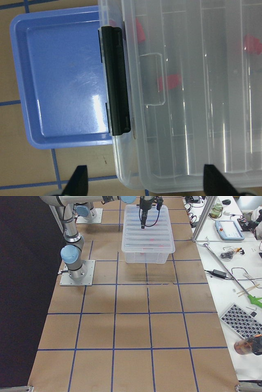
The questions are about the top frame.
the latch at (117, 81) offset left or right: left by 3.7 cm
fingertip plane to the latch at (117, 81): 15.8 cm
